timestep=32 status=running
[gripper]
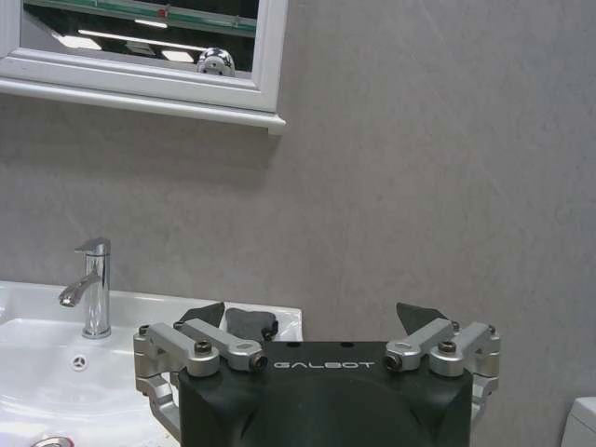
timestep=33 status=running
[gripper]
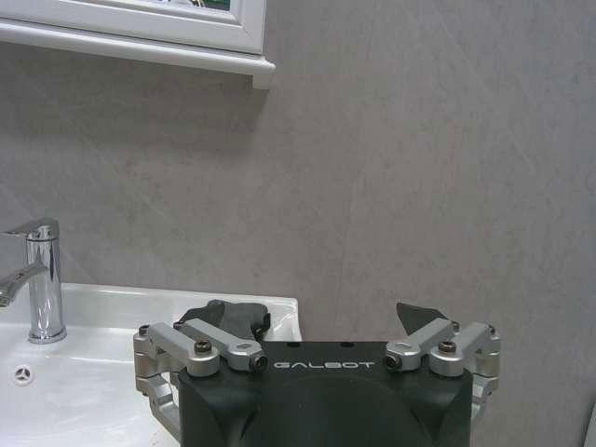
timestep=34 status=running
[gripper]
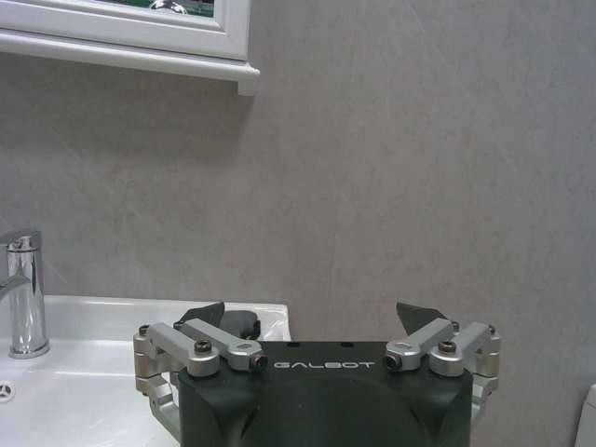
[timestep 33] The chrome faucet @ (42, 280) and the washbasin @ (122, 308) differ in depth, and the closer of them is the chrome faucet.
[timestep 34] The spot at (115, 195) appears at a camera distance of 59.9 centimetres.
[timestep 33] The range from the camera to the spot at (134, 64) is 57.6 centimetres.
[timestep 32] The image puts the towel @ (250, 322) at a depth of 70.5 centimetres.
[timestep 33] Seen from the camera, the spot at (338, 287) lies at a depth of 68.1 centimetres.
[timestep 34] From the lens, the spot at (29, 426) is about 49.3 centimetres away.
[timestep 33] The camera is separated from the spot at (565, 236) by 70.2 centimetres.
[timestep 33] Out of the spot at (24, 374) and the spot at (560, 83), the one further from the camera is the spot at (560, 83).
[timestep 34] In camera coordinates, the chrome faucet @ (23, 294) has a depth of 51.9 centimetres.
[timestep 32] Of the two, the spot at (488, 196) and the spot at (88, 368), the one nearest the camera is the spot at (88, 368).
